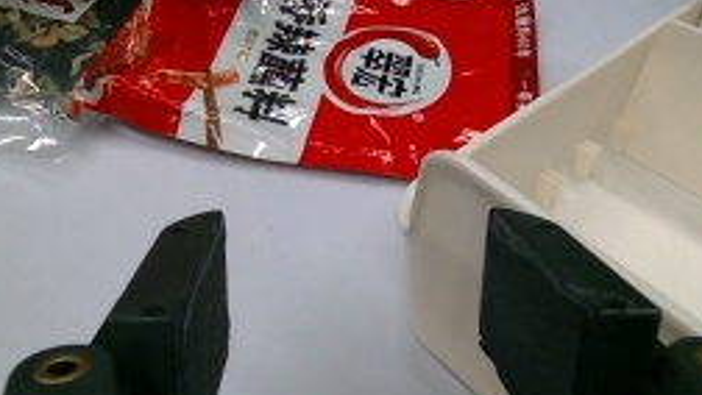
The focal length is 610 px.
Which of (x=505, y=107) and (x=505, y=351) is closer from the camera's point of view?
(x=505, y=351)

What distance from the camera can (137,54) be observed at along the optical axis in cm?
28.0

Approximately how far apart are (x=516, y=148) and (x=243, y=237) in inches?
4.22

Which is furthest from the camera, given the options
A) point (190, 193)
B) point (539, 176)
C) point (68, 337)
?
point (190, 193)

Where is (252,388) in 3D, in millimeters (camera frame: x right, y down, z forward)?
(-32, 62, 193)

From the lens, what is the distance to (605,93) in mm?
236

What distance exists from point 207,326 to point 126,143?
0.712 feet

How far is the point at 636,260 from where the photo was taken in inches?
8.92

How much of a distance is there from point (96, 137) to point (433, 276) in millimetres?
190

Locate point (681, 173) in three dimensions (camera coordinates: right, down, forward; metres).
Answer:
(0.129, -0.009, 0.248)

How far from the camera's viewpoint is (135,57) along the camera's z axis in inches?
10.96

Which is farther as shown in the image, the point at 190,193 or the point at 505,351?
the point at 190,193

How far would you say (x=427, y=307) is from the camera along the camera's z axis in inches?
6.98

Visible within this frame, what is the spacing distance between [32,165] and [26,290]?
0.073 meters

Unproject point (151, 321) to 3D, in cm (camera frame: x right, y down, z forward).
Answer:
(-2.3, 1.4, 6.8)

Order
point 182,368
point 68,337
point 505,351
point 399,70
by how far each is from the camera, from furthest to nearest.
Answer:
point 399,70 > point 68,337 > point 505,351 > point 182,368

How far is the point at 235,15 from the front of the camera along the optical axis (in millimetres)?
324

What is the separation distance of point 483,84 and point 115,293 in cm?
19.5

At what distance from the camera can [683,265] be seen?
225 millimetres

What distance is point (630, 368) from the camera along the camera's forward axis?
7.3 centimetres

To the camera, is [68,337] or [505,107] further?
[505,107]

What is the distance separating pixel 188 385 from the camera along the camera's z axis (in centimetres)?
7.1

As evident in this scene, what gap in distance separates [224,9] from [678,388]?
0.302m
